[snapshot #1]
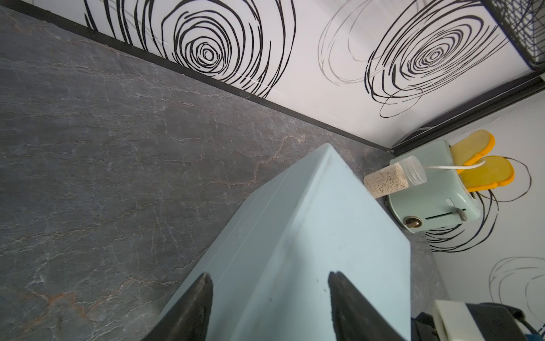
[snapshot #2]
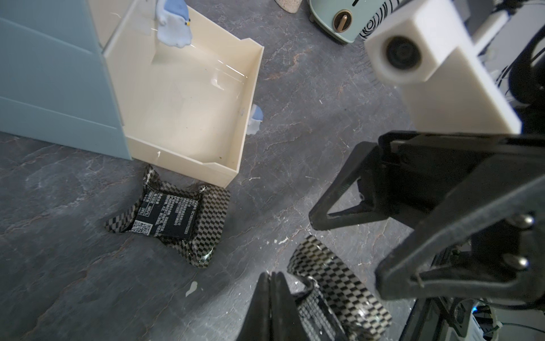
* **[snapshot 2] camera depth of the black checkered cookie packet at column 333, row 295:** 0.102 m
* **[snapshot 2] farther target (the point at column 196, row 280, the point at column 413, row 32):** the point at column 196, row 280
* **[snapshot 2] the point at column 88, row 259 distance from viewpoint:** 0.138 m
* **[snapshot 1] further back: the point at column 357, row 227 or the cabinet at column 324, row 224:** the point at column 357, row 227
